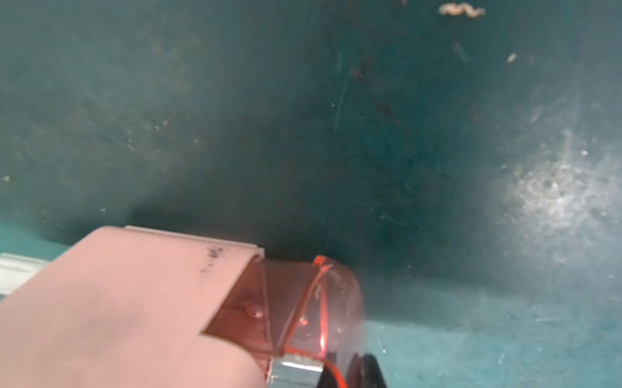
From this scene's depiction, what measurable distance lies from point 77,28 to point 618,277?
144 millimetres

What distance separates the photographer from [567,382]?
10.0 centimetres

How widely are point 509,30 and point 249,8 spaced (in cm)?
5.3

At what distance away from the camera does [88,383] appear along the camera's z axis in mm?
70

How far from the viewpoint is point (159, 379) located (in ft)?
0.23

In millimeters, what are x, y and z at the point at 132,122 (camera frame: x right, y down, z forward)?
(-48, -18, 97)

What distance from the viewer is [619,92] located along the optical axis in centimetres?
6.2

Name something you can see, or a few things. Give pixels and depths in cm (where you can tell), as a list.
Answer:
- sharpener (96,359): 7.4 cm
- red see-through tray (299,301)

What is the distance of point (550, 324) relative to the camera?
0.09 meters

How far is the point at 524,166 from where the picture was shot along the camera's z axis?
0.243 ft

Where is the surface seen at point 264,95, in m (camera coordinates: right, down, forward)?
(-0.011, -0.022, 0.083)

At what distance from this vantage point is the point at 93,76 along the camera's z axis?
93 millimetres

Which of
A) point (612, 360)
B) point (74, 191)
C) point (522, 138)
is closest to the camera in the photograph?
point (522, 138)

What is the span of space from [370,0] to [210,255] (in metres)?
0.07

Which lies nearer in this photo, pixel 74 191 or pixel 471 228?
pixel 471 228

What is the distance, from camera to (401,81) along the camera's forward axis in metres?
0.07

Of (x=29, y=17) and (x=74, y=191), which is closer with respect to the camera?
(x=29, y=17)
